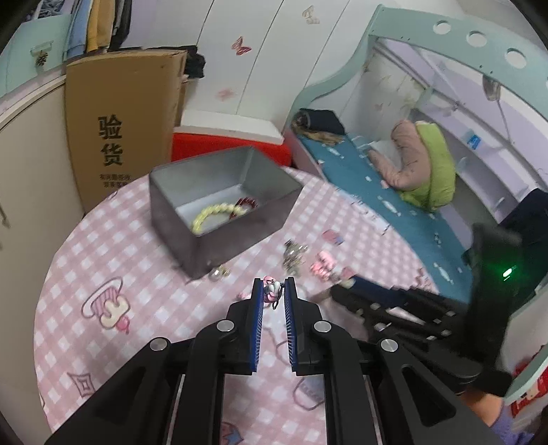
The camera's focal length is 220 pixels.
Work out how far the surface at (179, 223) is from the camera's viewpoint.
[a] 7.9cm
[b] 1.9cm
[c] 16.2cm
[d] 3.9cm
c
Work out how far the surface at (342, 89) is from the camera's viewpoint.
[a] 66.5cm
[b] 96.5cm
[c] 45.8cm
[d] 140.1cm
d
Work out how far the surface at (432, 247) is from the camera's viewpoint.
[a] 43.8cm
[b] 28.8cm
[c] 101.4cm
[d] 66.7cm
c
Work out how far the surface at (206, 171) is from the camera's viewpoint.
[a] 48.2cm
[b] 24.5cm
b
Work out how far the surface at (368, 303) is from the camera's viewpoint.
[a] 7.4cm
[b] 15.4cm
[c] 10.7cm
b
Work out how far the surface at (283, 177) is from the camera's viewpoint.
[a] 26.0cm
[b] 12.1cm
a
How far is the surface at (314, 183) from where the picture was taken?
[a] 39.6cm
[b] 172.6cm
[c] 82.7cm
a
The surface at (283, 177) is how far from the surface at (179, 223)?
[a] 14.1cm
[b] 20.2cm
a
